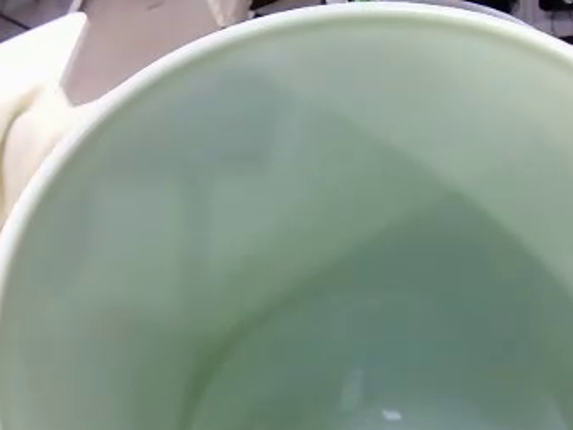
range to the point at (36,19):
3.30 m
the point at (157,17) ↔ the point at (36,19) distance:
0.98 m
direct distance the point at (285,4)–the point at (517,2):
1.06 m
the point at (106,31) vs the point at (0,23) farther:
The point at (0,23)
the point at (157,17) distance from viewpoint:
2.83 m
